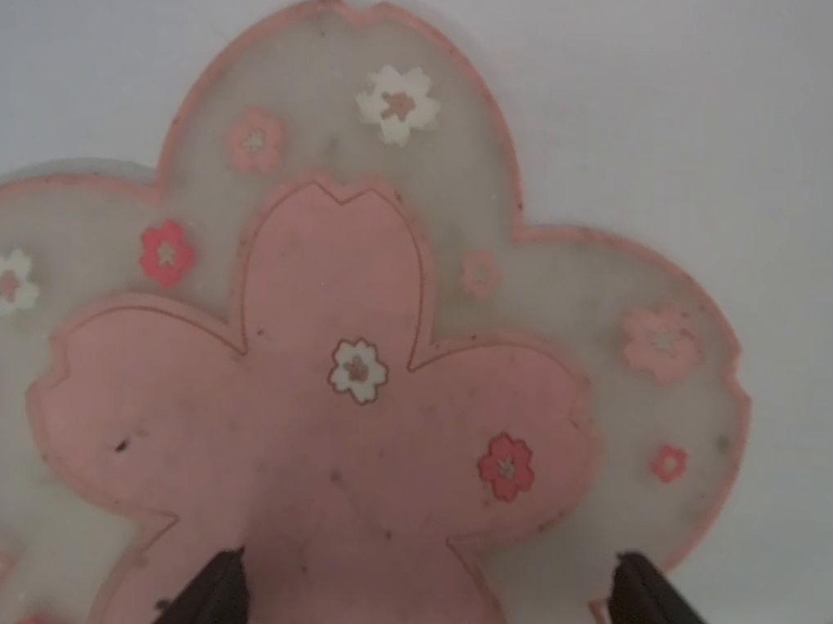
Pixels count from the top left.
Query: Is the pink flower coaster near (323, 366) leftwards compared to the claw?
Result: yep
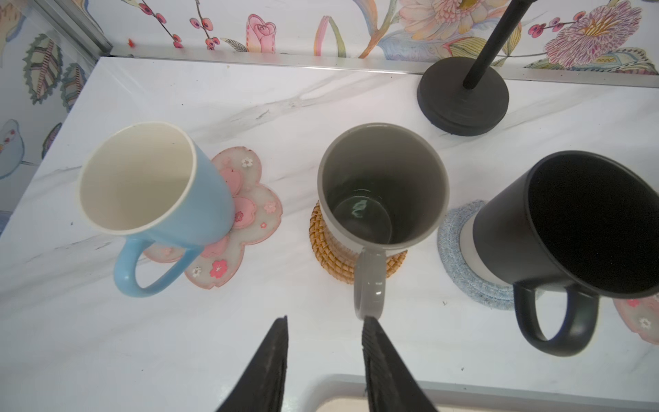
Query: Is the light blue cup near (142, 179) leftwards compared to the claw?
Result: yep
